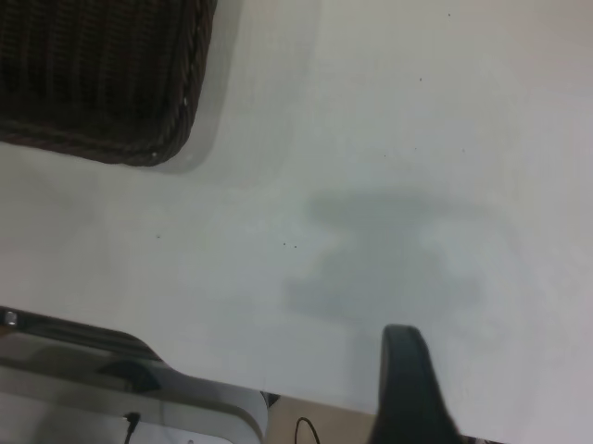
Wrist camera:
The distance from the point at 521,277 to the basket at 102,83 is 38.7 cm.
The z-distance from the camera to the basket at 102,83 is 47.1 cm.
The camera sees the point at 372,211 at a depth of 47.9 cm.
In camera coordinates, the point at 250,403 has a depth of 91.3 cm.
